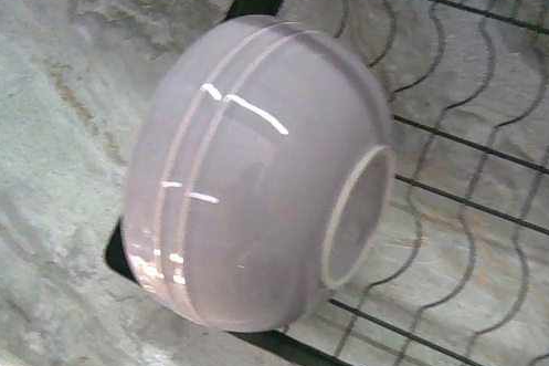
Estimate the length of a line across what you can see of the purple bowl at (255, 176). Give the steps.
Real span ≈ 13.0 cm
Opposite edges: (206, 325), (310, 30)
Span in the image = √((310 - 206)² + (325 - 30)²) = 313 px
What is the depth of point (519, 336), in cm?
27.8
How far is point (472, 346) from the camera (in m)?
0.281
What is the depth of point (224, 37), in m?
0.161
